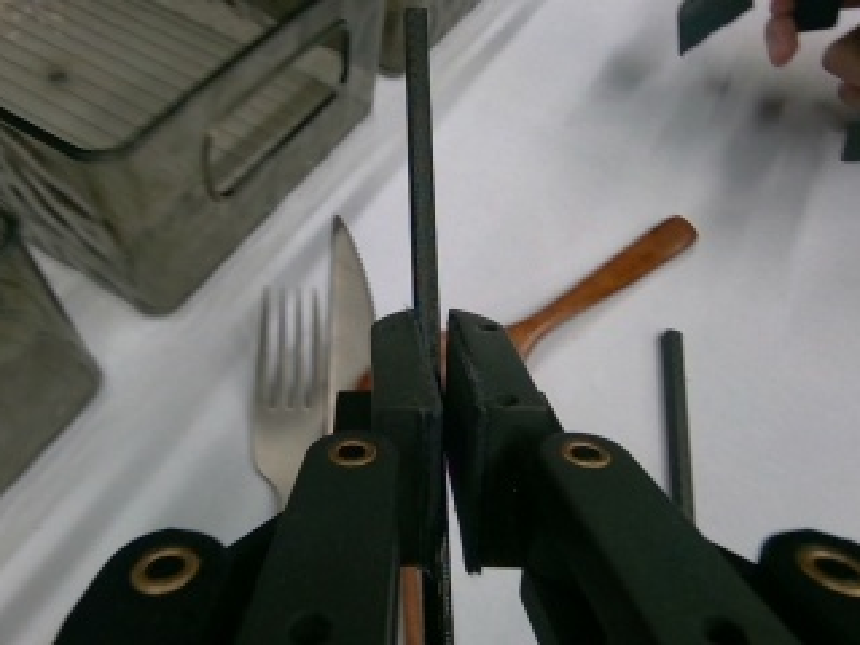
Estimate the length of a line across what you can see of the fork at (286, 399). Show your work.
Physical span ≈ 2.3 cm
Opposite edges: (257, 397), (324, 402)
Apparent span = √((324 - 257)² + (402 - 397)²) = 67 px
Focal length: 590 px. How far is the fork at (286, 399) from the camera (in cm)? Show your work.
Depth = focal length · physical span / apparent span = 590 · 2.3 / 67 = 20.3 cm
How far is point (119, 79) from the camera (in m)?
0.272
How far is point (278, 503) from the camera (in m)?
0.180
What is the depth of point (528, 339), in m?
0.210
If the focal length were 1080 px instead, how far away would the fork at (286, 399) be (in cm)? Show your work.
Depth = focal length · physical span / apparent span = 1080 · 2.3 / 67 = 37.1 cm
